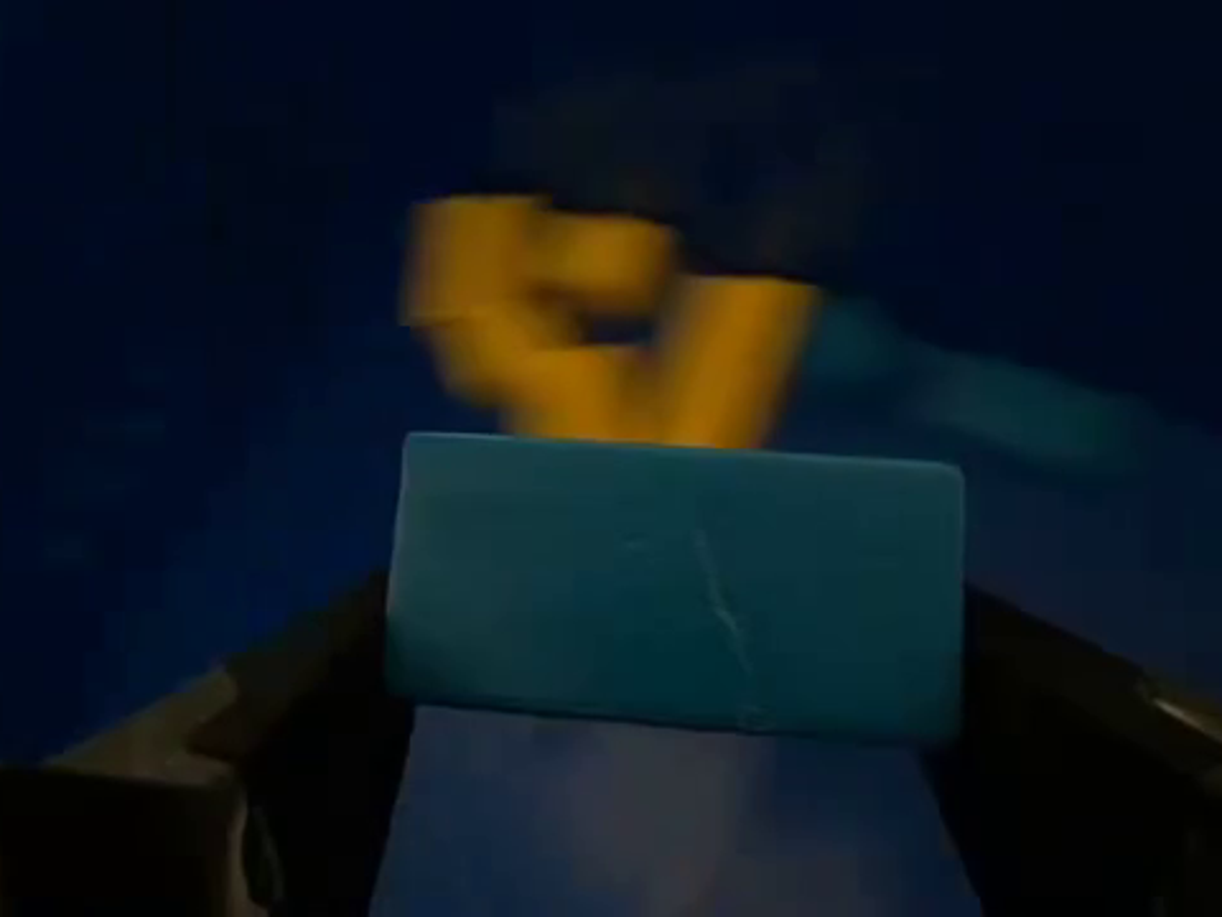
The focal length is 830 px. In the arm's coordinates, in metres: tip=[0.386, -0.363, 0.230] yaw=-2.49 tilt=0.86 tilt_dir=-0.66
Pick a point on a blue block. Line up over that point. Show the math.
Blue block: pixel (678, 625)
Spot straight below the gripper: (659, 601)
Gap right in the picture ≈ 0.006 m
Gap up in the picture ≈ -0.008 m
Picture right, in the arm's axes = (cos(yaw), sin(yaw)) = (cos(-2.49), sin(-2.49)) = (-0.795, -0.606)
Picture up, in the arm's axes = (-sin(yaw), cos(yaw)) = (0.606, -0.795)
Move = gap right * picture right + gap up * picture up = 0.006 * (-0.795, -0.606) + (-0.008) * (0.606, -0.795) = (-0.010, 0.003) m
Target = tip + move = (0.386, -0.363) + (-0.010, 0.003) = (0.376, -0.360) m
Distance to move = sqrt((-0.010)^2 + 0.003^2) = 0.010 m
Lined up already (within 0.02 m)? 0.010 < 0.02, so yes
